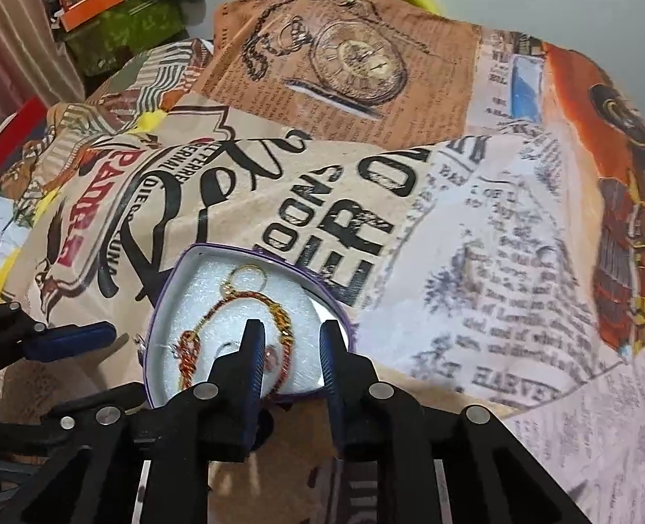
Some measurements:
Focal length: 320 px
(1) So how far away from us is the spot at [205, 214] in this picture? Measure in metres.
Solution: 0.191 m
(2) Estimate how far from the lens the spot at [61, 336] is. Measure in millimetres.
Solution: 130 mm
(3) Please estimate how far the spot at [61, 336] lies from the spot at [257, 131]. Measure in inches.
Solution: 11.7 in
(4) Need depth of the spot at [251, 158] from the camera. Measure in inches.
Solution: 10.2 in
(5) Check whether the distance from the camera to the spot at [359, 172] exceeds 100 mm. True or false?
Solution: true
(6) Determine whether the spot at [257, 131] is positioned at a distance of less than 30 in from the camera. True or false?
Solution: true
